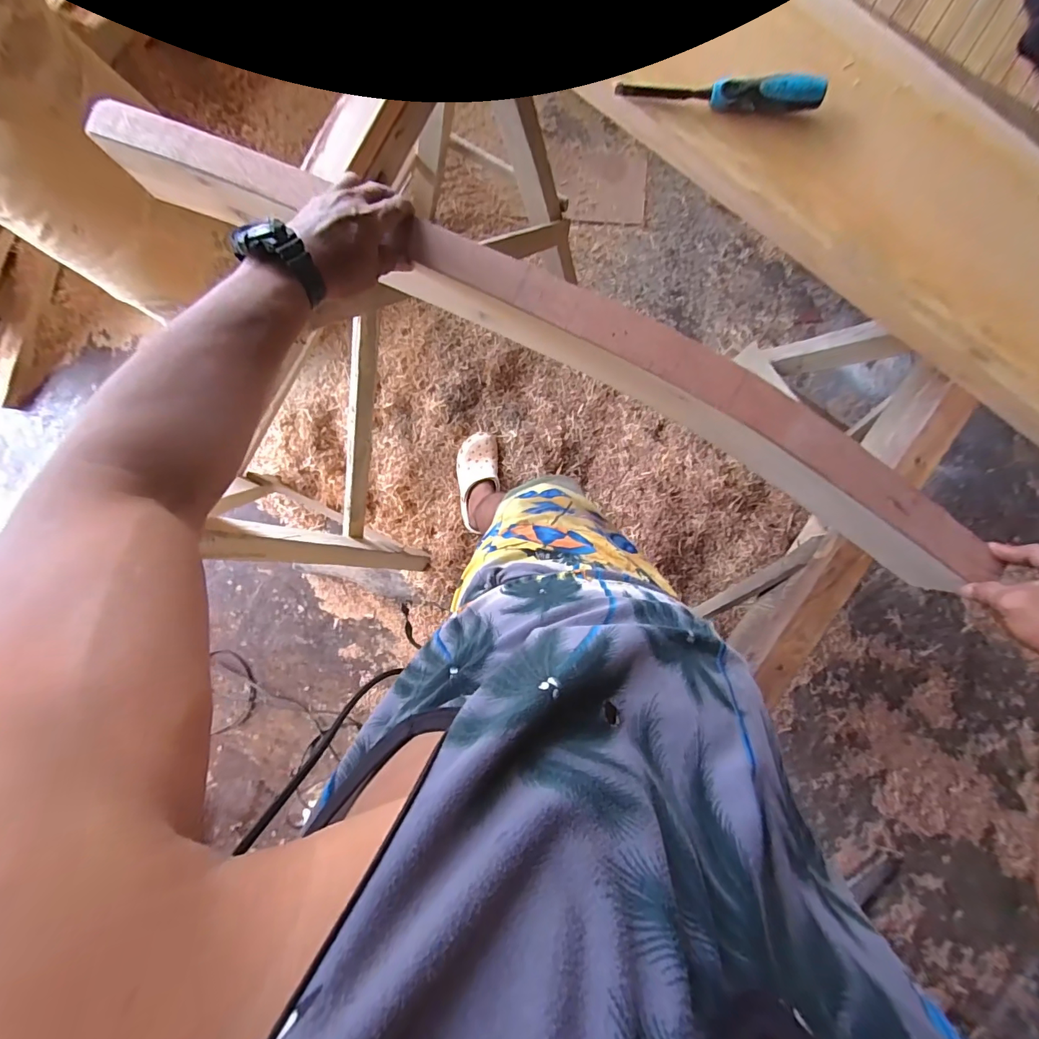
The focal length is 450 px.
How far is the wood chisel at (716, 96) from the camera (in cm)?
52.5
